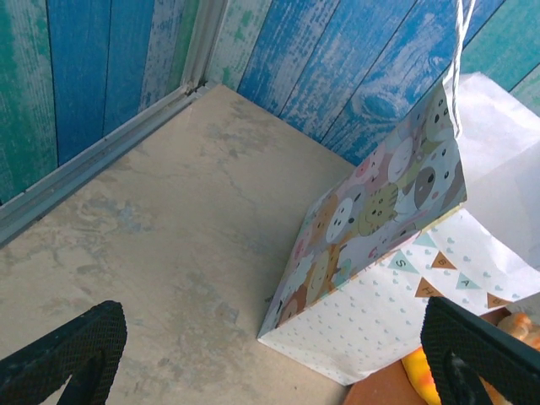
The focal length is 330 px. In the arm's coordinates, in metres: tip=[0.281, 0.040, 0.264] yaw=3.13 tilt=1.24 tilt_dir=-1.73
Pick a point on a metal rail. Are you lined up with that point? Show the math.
Metal rail: pixel (101, 152)
Going straight down, the gripper lands: below the picture
Gap right in the picture ≈ -0.139 m
Gap up in the picture ≈ 0.305 m
Picture right, in the arm's axes = (cos(yaw), sin(yaw)) = (cos(3.13), sin(3.13)) = (-1.000, 0.012)
Picture up, in the arm's axes = (-sin(yaw), cos(yaw)) = (-0.012, -1.000)
Move = gap right × picture right + gap up × picture up = -0.139 × (-1.000, 0.012) + 0.305 × (-0.012, -1.000) = (0.135, -0.307) m
Goal = tip + move = (0.281, 0.040) + (0.135, -0.307) = (0.416, -0.267) m
Length of the move = √(0.135² + (-0.307)²) = 0.335 m
Lined up (within 0.02 m)? 0.335 ≥ 0.02, so no
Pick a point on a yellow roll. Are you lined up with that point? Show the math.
Yellow roll: pixel (419, 375)
Going straight down, the gripper lands: below the picture
Gap right in the picture ≈ 0.277 m
Gap up in the picture ≈ 0.064 m
Picture right, in the arm's axes = (cos(yaw), sin(yaw)) = (cos(3.13), sin(3.13)) = (-1.000, 0.012)
Picture up, in the arm's axes = (-sin(yaw), cos(yaw)) = (-0.012, -1.000)
Move = gap right × picture right + gap up × picture up = 0.277 × (-1.000, 0.012) + 0.064 × (-0.012, -1.000) = (-0.278, -0.061) m
Goal = tip + move = (0.281, 0.040) + (-0.278, -0.061) = (0.003, -0.021) m
Length of the move = √((-0.278)² + (-0.061)²) = 0.285 m
Lined up (within 0.02 m)? 0.285 ≥ 0.02, so no
